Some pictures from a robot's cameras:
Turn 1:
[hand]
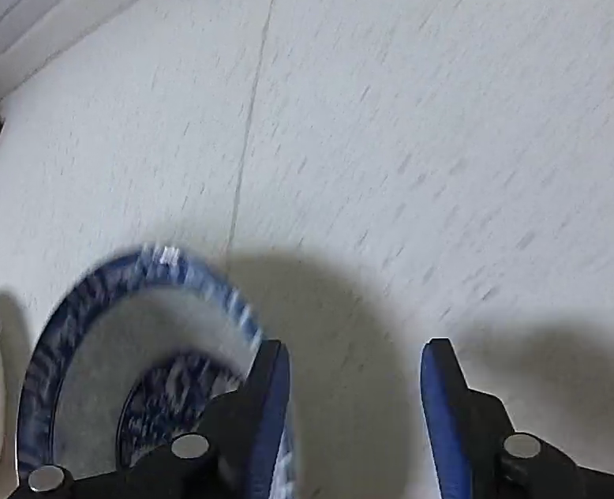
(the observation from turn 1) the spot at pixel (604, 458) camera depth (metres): 0.122
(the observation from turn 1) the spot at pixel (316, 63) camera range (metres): 0.248
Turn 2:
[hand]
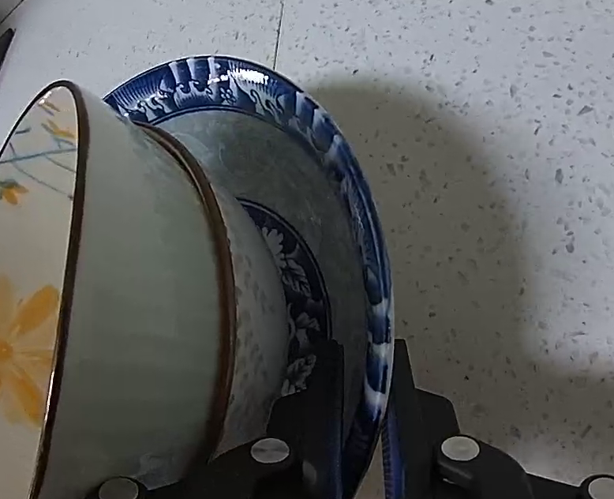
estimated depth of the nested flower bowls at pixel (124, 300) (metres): 0.081
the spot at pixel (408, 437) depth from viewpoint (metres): 0.082
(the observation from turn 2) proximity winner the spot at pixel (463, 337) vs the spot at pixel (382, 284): spot at pixel (382, 284)
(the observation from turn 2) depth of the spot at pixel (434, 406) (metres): 0.091
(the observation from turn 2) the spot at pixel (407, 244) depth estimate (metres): 0.150
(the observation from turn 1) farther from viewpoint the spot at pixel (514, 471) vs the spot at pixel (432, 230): spot at pixel (432, 230)
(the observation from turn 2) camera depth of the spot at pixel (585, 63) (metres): 0.126
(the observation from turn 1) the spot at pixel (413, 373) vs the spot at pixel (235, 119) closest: spot at pixel (413, 373)
